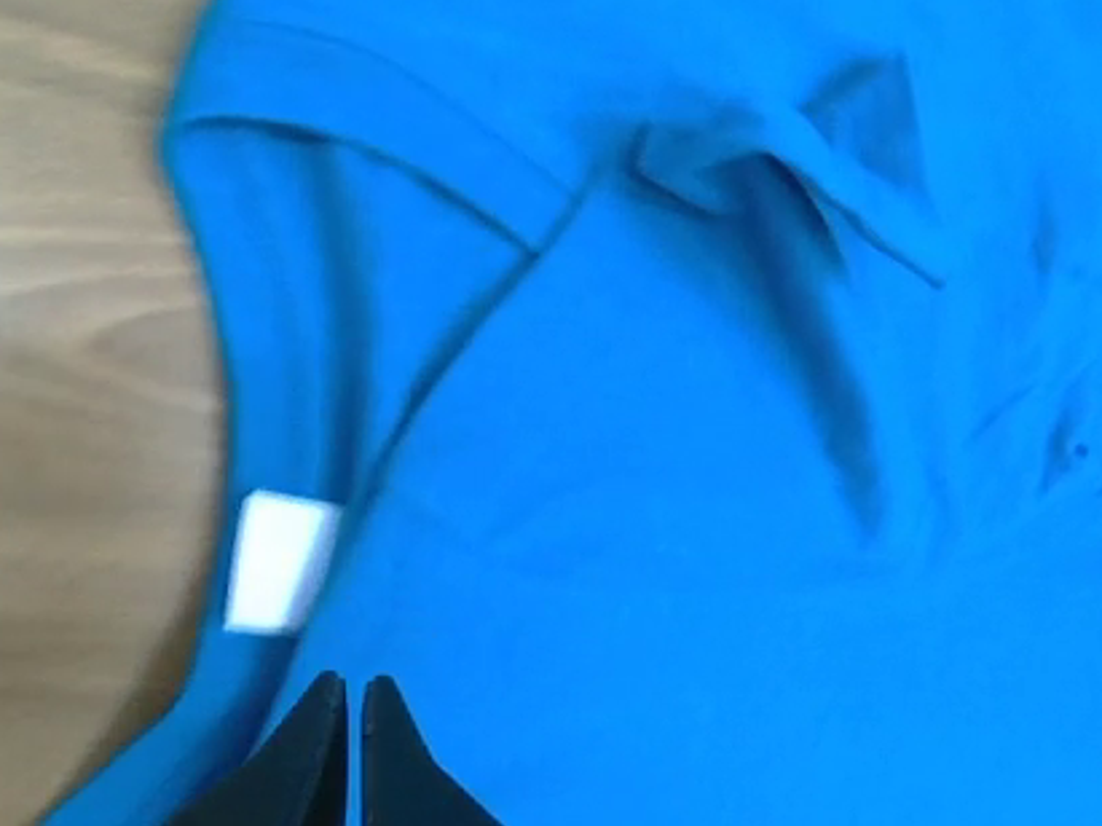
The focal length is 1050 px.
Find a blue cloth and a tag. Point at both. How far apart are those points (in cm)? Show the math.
Blue cloth: at (738, 296), depth ~ 23.3 cm
Tag: at (285, 540), depth ~ 20.1 cm
Gap across the image ~ 11.2 cm
Depth gap = 23.3 - 20.1 = 3.2 cm
Distance = sqrt(gap across the image**2 + depth gap**2) = sqrt(11.2**2 + 3.2**2) = 11.6 cm
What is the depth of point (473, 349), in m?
0.212
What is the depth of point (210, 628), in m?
0.200
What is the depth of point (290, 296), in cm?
19.9
